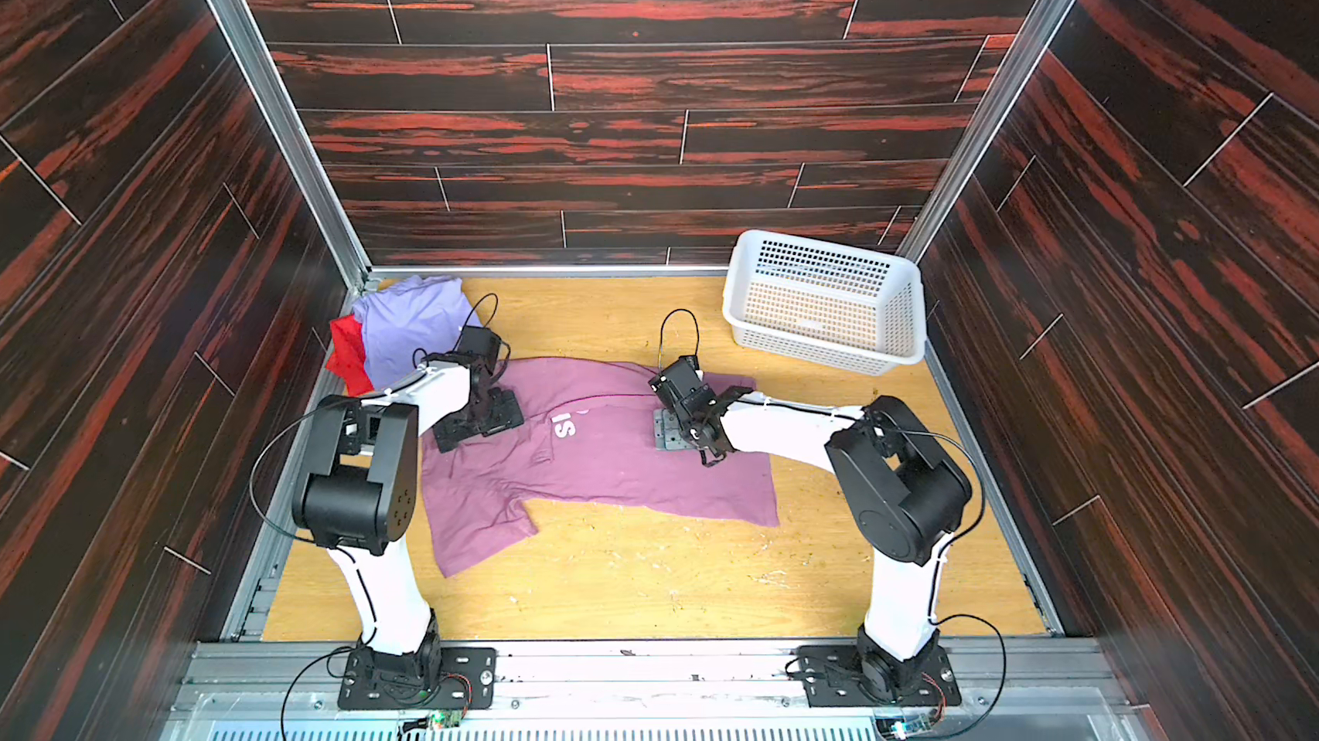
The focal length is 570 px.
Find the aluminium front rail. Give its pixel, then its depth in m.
(564, 691), 0.751 m
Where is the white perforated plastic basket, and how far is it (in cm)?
(838, 306), 115.9 cm
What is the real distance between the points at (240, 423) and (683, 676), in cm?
74.9
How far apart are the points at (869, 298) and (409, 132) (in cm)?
94.3
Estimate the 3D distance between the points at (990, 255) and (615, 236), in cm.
67.4
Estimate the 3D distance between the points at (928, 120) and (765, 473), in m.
0.673
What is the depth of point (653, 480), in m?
0.920
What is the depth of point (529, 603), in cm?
82.0
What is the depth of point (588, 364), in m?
1.056
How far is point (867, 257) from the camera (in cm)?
112.2
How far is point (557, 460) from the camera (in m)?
0.952
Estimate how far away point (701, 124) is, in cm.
98.8
